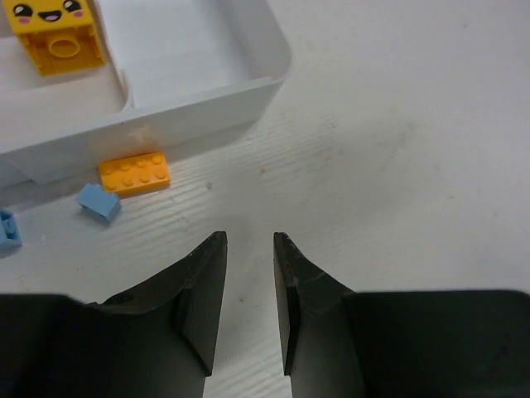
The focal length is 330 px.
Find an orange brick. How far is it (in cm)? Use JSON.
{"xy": [137, 174], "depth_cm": 16.1}
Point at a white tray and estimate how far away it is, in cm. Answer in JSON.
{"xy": [195, 68], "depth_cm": 19.0}
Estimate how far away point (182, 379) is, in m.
0.076
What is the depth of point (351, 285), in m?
0.192
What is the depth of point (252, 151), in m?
0.192
